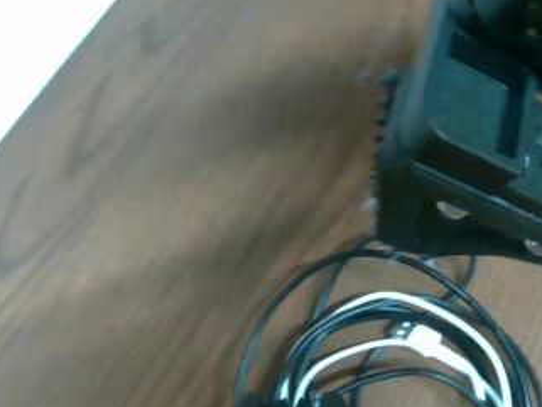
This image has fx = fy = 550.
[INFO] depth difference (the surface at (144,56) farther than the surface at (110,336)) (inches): 5.8
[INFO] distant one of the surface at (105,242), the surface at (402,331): surface at (105,242)
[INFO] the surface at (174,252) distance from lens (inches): 16.0
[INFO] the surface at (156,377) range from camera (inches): 14.1
